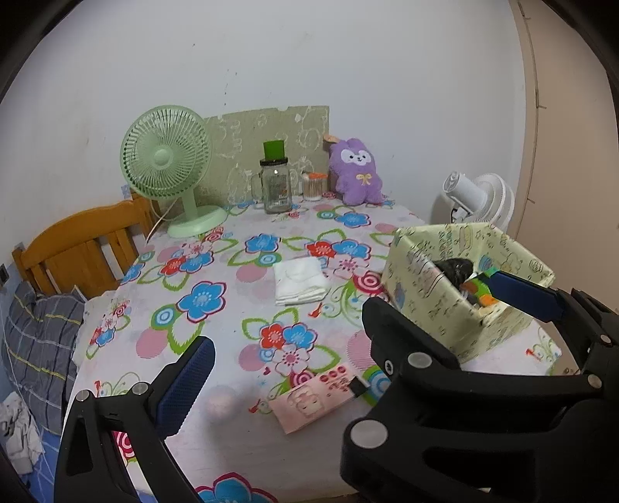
(1) In a swap of the pink card at (325, 392) and the green fan, is the green fan's trip across the image toward the right or left?
Solution: right
(2) Does moving the pink card at (325, 392) a short way to the right in the image take it farther from the green fan?
Solution: yes
(3) On a crowded shelf, which would be easier to squeeze into a gap, the fluffy purple plush or the pink card at (325, 392)?
Solution: the pink card
(4) If a slot were cut just big enough for the fluffy purple plush to pass through lying flat, could the pink card at (325, 392) also pass through it?
Solution: yes
(5) A robot must accept the correct claim about distance to the camera. Which does it accept: the fluffy purple plush is nearer or the pink card at (325, 392) is nearer?
Solution: the pink card is nearer
(6) With only the camera's flash lighting them and equally reflective surfaces, which should I tell someone will look brighter, the fluffy purple plush or the pink card at (325, 392)?
Solution: the pink card
